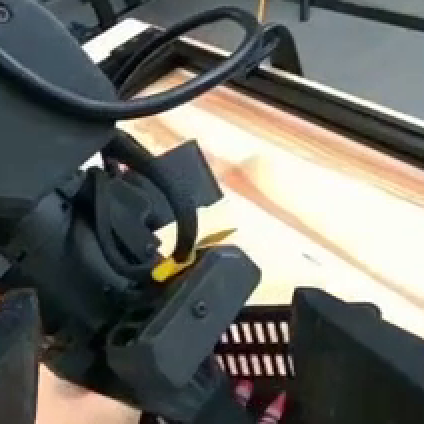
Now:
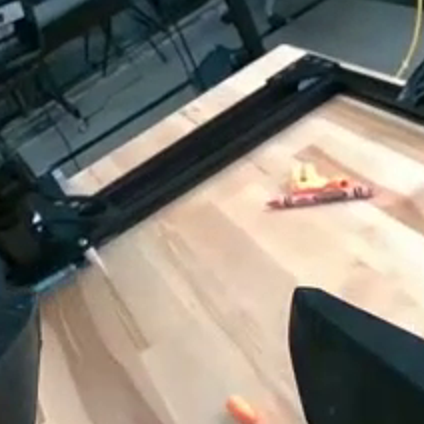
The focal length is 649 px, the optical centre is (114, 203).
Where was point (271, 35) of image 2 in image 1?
[125, 13]
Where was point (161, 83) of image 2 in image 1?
hidden
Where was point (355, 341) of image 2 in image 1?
on the gripper
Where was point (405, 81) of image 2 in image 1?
[237, 55]
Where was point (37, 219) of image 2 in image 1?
out of view
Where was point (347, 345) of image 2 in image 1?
on the gripper
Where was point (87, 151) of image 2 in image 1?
out of view
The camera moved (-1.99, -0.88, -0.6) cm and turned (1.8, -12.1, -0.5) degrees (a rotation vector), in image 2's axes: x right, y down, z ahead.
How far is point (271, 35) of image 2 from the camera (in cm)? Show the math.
Same point in image 1: (125, 13)
Lens distortion: small
Without the rotation = (125, 13) rotated by (-1.8, 12.1, 0.5) degrees = (266, 31)
Shift in x = 266 - 271 = -5 px, too small to triangulate
Depth by eye: about 316.4 cm
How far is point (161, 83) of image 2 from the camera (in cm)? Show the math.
Same point in image 1: hidden, so can't triangulate
Depth by eye: about 324.7 cm
